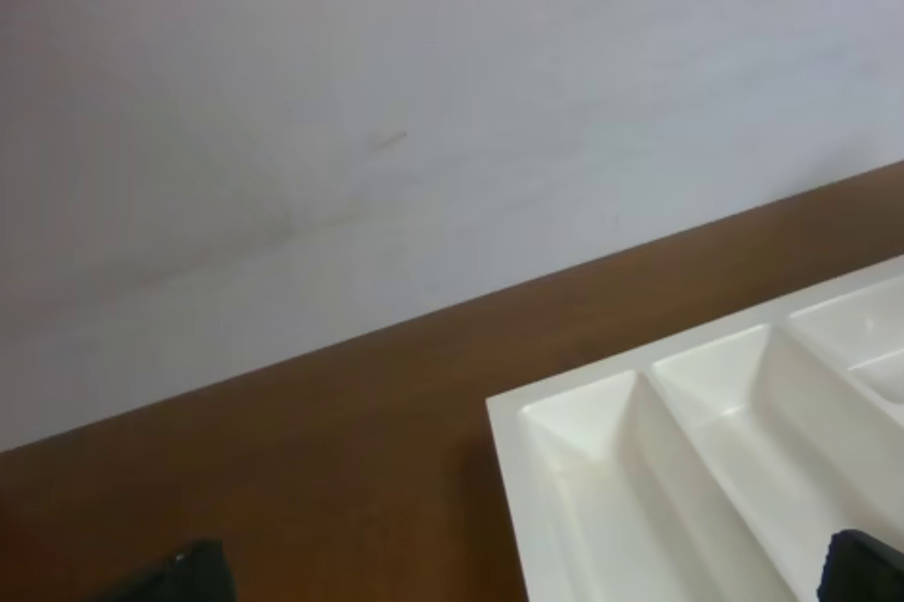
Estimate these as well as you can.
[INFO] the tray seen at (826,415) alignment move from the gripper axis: 14.9 cm right, then 9.7 cm down
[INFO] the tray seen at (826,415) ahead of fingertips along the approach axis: 19.7 cm
